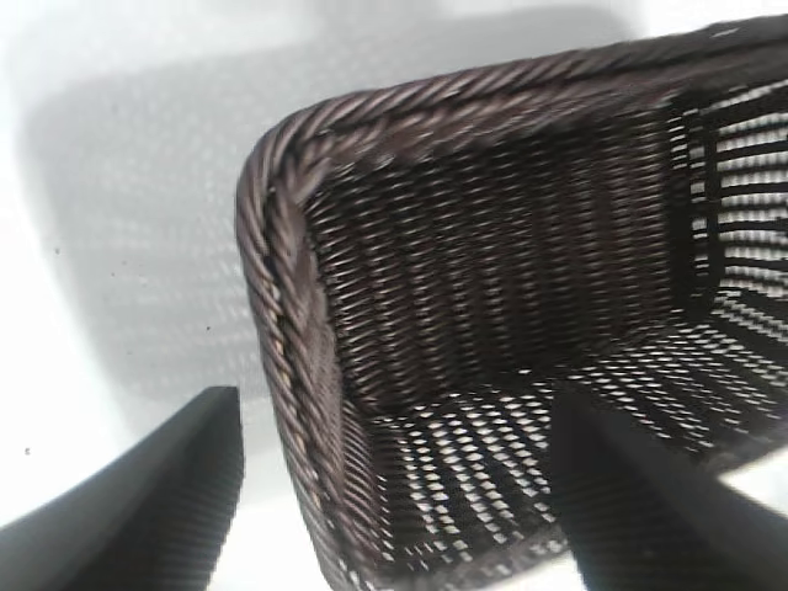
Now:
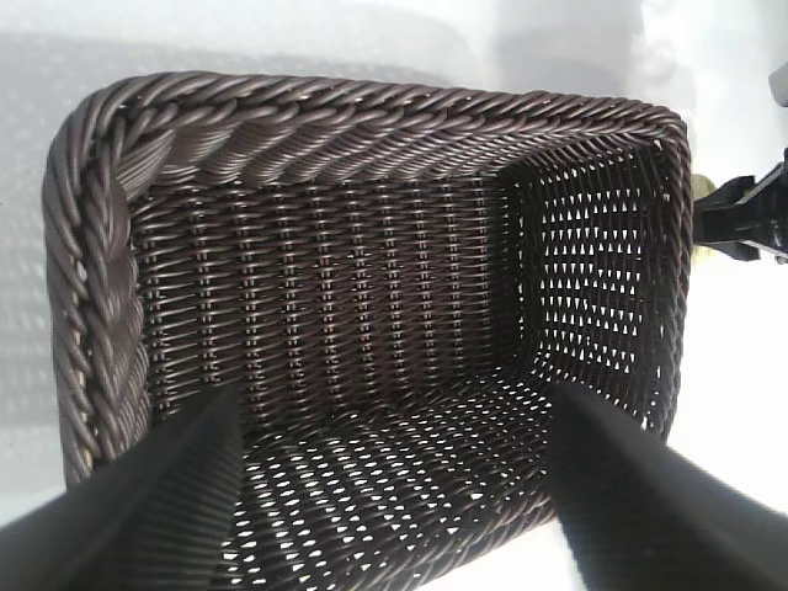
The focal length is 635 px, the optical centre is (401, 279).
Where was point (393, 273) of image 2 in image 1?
[555, 230]
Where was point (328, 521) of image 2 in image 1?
[511, 476]
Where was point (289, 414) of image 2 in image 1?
[464, 373]
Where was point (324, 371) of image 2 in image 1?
[492, 332]
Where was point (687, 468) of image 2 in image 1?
on the gripper
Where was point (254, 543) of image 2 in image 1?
[446, 496]
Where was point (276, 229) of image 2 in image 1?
[432, 205]
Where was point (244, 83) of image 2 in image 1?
[390, 96]
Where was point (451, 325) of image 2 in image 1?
[621, 273]
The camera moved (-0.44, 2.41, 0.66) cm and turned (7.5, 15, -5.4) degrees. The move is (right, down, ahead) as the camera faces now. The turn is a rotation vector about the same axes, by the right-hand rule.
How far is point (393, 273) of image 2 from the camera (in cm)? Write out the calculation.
Match in image 1: (555, 230)
Lens distortion: small
With the camera's turn undone = (555, 230) rotated by (-7.5, -15, 5.4) degrees = (386, 320)
Shift in y = 320 - 273 = 47 px
Pixels from centre = 320 - 279 = 41 px
Depth = (focal length · move down - pixels from centre · move ahead) / shift = (635 · 2.41 - 41 · 0.66) / 47 = (1530.35 - 27.06) / 47 = 1503.29 / 47 = 32.0 cm
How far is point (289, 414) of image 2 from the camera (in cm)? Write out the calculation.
Match in image 1: (464, 373)
Lens distortion: small
With the camera's turn undone = (464, 373) rotated by (-7.5, -15, 5.4) degrees = (282, 460)
Shift in y = 460 - 414 = 46 px
Pixels from centre = 460 - 279 = 181 px
Depth = (focal length · move down - pixels from centre · move ahead) / shift = (635 · 2.41 - 181 · 0.66) / 46 = (1530.35 - 119.46) / 46 = 1410.89 / 46 = 30.7 cm
